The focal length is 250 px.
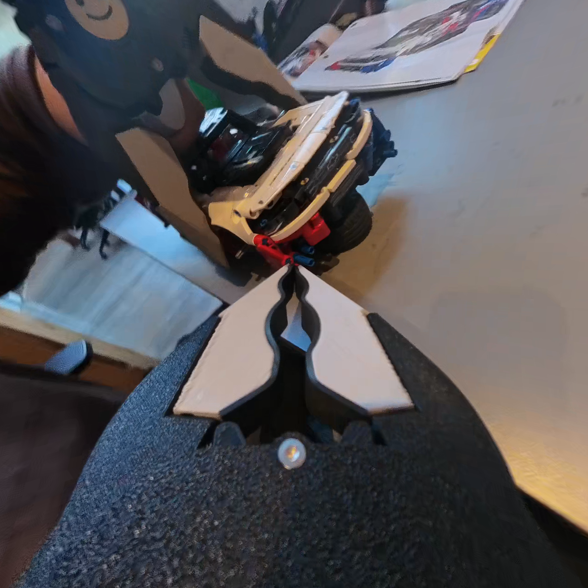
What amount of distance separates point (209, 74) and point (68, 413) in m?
0.275

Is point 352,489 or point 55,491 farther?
point 55,491

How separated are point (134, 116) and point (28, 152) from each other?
0.409 feet

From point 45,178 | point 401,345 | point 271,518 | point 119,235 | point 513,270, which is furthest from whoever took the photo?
point 119,235

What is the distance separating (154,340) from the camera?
4.931 feet

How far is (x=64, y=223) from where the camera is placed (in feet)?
0.901

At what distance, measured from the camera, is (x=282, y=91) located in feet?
0.597

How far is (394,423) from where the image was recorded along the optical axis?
61 millimetres

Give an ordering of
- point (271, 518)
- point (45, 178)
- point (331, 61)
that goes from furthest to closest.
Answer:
point (331, 61), point (45, 178), point (271, 518)

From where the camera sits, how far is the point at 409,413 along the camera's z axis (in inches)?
2.50

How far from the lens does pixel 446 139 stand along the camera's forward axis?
0.191 meters

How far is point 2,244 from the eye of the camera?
0.247 metres

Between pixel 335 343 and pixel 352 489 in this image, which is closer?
pixel 352 489

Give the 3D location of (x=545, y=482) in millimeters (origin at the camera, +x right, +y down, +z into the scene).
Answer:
(84, 63, 84)

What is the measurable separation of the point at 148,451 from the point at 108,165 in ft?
0.500

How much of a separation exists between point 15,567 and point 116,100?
0.245 m

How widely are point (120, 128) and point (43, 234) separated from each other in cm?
21.3

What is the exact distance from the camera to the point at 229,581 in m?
0.037

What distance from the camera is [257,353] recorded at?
0.080m

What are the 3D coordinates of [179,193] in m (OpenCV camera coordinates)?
(-0.073, -0.064, 0.159)

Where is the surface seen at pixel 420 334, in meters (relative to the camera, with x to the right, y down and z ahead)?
(0.065, 0.021, 0.128)

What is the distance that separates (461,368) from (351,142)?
132mm

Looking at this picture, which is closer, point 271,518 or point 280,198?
point 271,518
